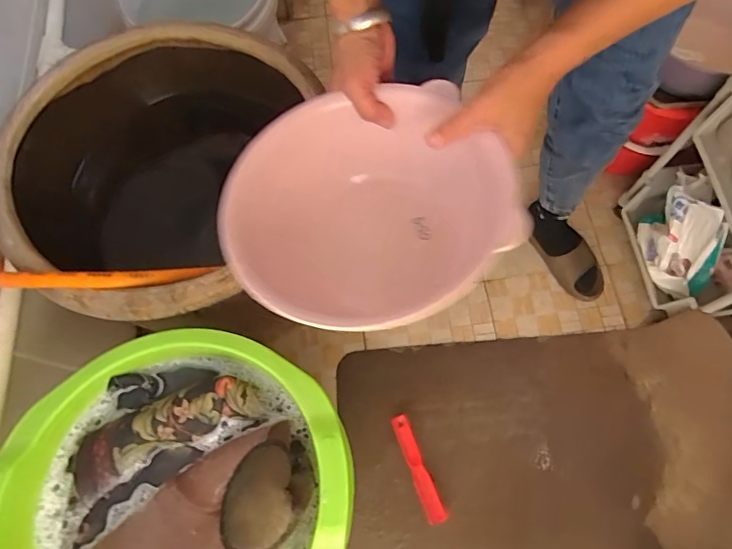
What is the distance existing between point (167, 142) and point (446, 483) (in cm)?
83.7

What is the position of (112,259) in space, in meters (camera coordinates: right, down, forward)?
(-0.426, -0.025, 0.811)

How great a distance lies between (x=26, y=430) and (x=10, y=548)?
116 millimetres

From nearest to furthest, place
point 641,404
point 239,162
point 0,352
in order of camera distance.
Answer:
point 239,162 → point 0,352 → point 641,404

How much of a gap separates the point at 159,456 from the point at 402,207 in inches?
15.94

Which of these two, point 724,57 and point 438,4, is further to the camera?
point 724,57

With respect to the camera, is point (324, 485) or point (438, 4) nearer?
point (324, 485)

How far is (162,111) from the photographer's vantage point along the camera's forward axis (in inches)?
33.94

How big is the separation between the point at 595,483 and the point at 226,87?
1.058m

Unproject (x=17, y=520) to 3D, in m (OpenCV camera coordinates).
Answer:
(-0.365, 0.259, 0.508)

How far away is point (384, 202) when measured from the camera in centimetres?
50.6

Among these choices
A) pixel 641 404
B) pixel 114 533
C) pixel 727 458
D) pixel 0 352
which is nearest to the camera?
pixel 114 533

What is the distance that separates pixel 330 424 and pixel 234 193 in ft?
0.846

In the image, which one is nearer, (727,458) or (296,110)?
(296,110)

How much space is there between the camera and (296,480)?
48.6 centimetres

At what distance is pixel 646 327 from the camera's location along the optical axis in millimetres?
908

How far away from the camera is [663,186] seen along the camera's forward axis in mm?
893

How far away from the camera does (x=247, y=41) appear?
665 millimetres

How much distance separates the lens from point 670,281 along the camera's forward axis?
35.00 inches

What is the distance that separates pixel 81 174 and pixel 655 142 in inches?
40.82

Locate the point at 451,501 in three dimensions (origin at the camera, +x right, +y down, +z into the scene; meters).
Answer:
(0.169, 0.445, 0.895)

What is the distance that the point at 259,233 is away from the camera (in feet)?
1.468

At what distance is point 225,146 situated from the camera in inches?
37.64
